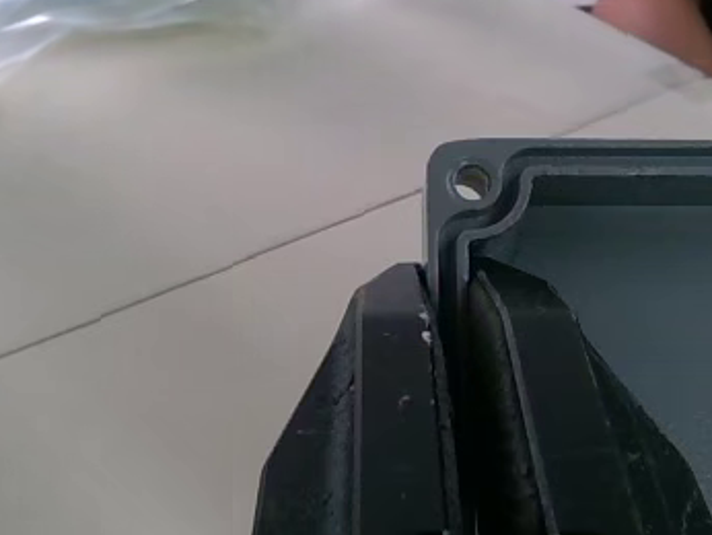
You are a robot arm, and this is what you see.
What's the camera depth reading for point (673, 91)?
Depth: 63cm.
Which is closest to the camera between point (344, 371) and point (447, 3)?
Point (344, 371).
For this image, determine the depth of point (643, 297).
That's 10cm.
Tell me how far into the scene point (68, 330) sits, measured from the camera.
It's 28cm away.
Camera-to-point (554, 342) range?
Approximately 7cm.
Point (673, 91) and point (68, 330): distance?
It comes to 52cm.
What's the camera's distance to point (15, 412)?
Its depth is about 25cm.
